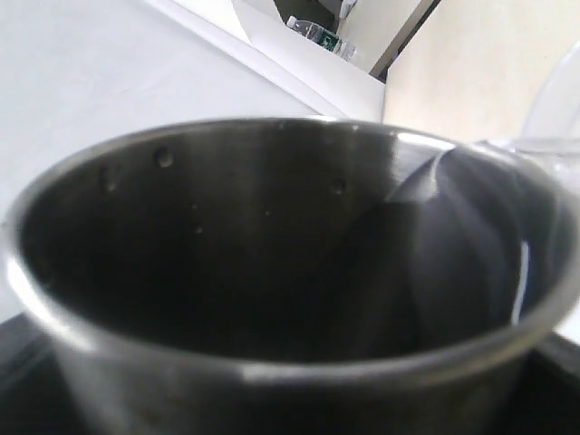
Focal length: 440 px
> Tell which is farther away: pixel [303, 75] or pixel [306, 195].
pixel [303, 75]
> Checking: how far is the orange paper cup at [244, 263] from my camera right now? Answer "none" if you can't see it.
none
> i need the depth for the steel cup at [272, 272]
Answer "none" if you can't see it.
about 6 inches
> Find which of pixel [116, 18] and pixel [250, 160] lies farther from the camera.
pixel [116, 18]
